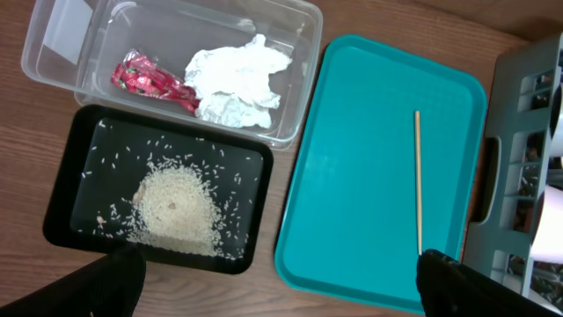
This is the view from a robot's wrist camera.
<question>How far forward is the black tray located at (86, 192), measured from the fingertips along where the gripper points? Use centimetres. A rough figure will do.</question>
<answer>Approx. 27 cm</answer>
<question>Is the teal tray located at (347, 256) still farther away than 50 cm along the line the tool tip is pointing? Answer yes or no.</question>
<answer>No</answer>
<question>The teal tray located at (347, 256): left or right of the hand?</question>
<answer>Right</answer>
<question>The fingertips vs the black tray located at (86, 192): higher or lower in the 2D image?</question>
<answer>Lower</answer>
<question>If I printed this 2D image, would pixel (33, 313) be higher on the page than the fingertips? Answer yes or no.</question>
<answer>No</answer>
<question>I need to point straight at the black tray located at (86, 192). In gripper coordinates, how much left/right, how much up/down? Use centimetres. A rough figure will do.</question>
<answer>Left by 28 cm, then down by 15 cm</answer>
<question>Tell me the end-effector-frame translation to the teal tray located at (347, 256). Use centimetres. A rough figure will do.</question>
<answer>Right by 10 cm, then down by 27 cm, then forward by 27 cm</answer>
